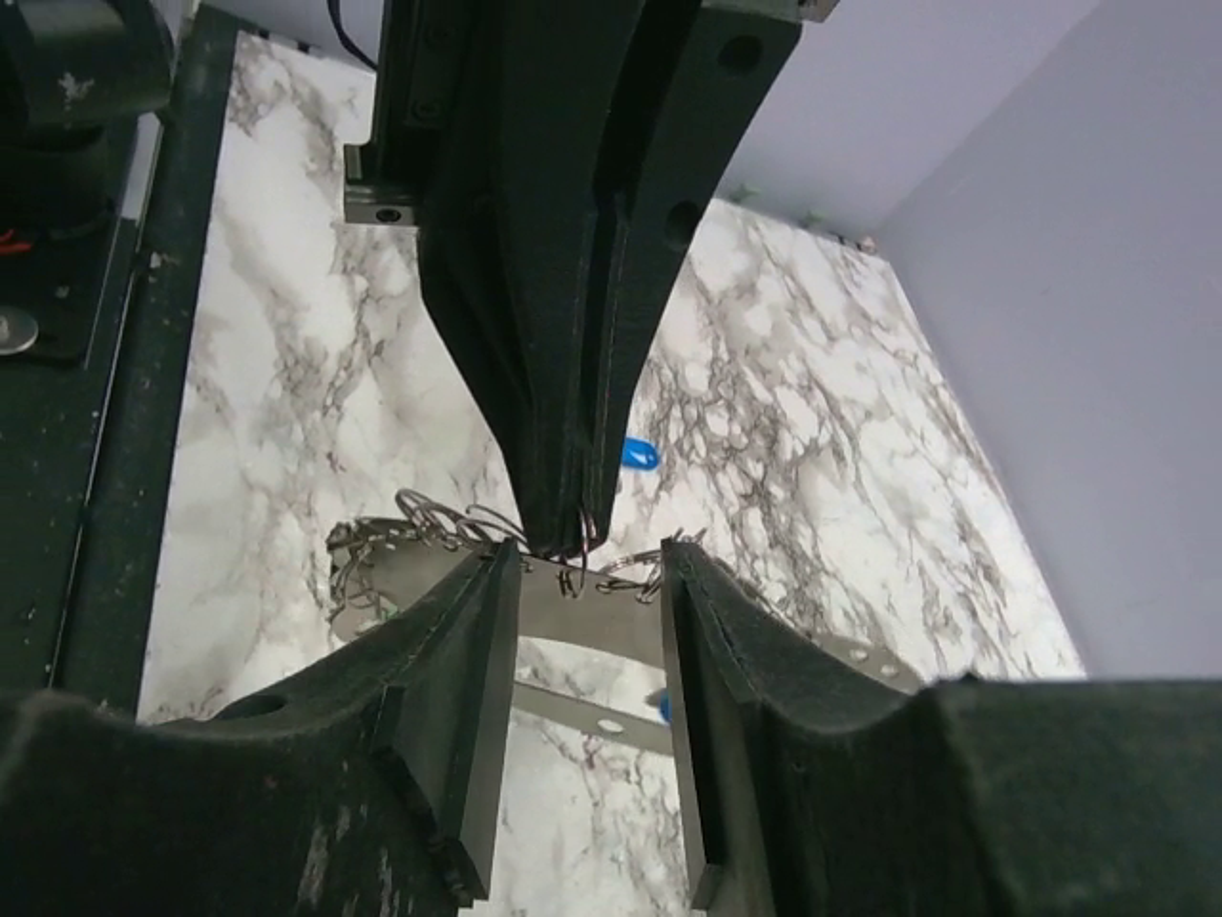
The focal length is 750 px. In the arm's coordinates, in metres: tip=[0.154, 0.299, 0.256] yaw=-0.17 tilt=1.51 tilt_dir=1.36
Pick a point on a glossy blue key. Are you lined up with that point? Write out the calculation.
Glossy blue key: at (638, 457)
Spot straight below the gripper: (327, 801)
Gap right in the image ≈ 0.157 m
Gap up in the image ≈ 0.234 m
Image right, in the arm's axes = (cos(yaw), sin(yaw)) = (cos(-0.17), sin(-0.17)) = (0.986, -0.169)
Image up, in the arm's axes = (-sin(yaw), cos(yaw)) = (0.169, 0.986)
Move = gap right × image right + gap up × image up = 0.157 × (0.986, -0.169) + 0.234 × (0.169, 0.986) = (0.194, 0.204) m
New position = tip + move = (0.154, 0.299) + (0.194, 0.204) = (0.348, 0.503) m
Length of the move = √(0.194² + 0.204²) = 0.282 m
Lined up (within 0.02 m)? 0.282 ≥ 0.02, so no
